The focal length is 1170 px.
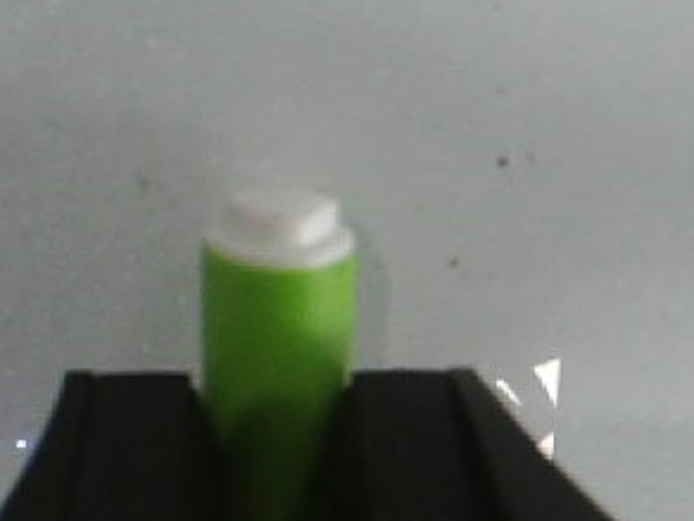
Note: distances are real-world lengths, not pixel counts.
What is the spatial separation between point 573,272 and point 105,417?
5.9cm

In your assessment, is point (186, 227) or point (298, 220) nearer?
point (298, 220)

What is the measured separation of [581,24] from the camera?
12.9 centimetres

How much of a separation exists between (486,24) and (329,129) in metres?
0.021

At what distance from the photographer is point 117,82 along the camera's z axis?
0.125 meters

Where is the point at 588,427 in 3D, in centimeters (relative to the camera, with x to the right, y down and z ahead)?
(2.8, 1.9, 14.3)

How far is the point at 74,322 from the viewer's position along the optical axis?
132mm

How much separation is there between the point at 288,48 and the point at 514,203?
3.1 centimetres

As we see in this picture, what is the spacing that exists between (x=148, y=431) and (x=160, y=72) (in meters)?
0.042

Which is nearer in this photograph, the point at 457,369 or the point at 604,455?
the point at 457,369

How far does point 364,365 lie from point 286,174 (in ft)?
0.080

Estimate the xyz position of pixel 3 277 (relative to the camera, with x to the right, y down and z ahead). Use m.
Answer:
(-0.038, 0.002, 0.129)

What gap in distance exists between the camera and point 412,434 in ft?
0.345

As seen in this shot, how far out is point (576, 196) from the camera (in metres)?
0.134

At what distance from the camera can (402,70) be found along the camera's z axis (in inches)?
5.04

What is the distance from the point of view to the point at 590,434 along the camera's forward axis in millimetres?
143

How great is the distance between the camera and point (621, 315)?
139 millimetres

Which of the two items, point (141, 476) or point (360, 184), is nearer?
point (141, 476)

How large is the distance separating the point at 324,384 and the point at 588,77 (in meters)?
0.047

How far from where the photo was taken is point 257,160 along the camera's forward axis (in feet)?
0.422

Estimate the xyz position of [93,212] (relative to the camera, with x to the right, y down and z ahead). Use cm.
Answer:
(-2.8, -0.5, 12.9)
